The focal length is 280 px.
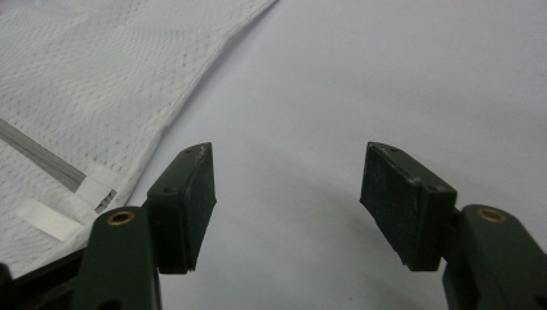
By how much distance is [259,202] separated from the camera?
0.459 ft

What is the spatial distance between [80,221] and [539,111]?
0.239 metres

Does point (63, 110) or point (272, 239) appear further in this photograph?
point (63, 110)

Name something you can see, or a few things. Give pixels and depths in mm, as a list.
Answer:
- white pull tag (45, 218): 162 mm

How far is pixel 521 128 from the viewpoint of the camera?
127mm

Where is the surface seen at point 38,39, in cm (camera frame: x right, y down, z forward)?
(-23.3, -11.6, 27.6)

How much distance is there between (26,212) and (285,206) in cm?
15.9

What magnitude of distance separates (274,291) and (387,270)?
0.047 m

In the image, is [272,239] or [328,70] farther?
[328,70]

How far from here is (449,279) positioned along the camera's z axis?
6.4 centimetres

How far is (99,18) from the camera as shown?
0.263 meters

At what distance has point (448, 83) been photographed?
14.8 cm

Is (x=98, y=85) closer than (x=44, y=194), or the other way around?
(x=44, y=194)

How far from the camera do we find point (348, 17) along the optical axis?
192 mm

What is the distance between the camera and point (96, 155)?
179 millimetres

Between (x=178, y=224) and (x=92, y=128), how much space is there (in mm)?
161

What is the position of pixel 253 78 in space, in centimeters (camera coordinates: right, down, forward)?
(-1.2, -5.1, 18.4)

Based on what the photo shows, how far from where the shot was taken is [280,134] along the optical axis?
157 mm
